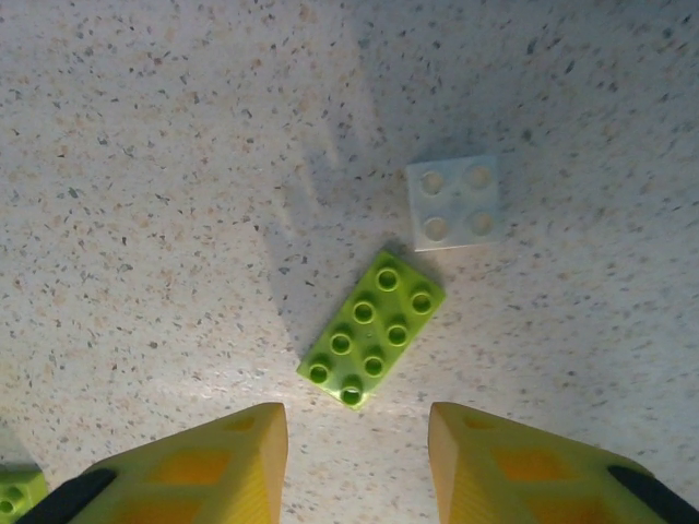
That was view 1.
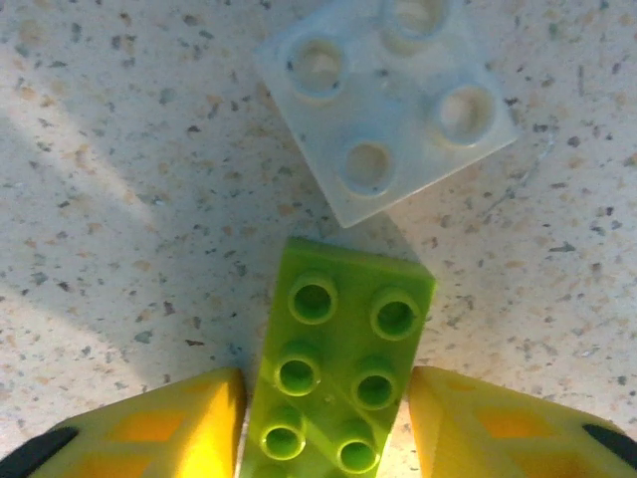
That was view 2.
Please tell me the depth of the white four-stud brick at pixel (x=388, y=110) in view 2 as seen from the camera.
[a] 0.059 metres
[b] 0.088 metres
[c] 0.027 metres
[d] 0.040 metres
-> [a]
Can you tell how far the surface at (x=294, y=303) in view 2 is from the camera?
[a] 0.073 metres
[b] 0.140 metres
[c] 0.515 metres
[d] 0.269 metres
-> [a]
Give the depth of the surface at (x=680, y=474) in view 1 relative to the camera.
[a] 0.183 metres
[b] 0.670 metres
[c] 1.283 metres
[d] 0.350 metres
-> [a]
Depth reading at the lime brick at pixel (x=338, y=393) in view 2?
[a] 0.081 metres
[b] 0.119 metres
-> [a]
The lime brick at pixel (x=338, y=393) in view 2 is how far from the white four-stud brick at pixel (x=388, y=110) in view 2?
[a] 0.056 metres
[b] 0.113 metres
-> [a]
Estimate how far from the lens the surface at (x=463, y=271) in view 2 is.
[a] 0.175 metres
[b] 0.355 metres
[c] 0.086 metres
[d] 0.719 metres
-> [c]
